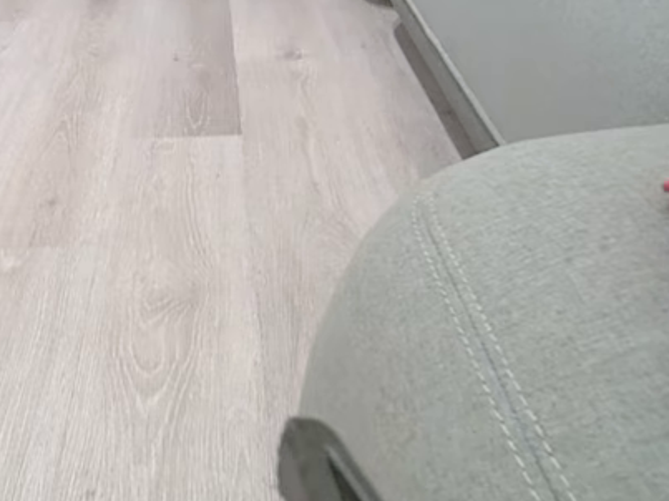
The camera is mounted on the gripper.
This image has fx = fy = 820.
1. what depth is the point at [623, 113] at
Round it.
Approximately 72 centimeters.
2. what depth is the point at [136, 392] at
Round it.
Approximately 78 centimeters.
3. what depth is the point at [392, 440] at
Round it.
Approximately 33 centimeters.
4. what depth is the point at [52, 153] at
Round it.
Approximately 120 centimeters.
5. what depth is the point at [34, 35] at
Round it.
Approximately 164 centimeters.
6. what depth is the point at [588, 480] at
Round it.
Approximately 27 centimeters.
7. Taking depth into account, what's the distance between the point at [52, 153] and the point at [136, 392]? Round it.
Around 56 centimeters.
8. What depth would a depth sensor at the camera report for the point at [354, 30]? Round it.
Around 169 centimeters.
